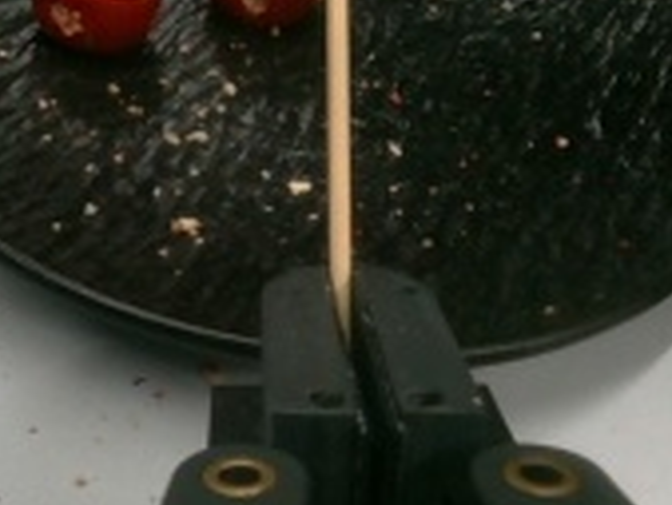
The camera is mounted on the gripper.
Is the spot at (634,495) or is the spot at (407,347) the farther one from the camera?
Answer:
spot at (634,495)
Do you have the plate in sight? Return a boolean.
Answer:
true
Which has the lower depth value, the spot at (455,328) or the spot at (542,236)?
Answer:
spot at (455,328)
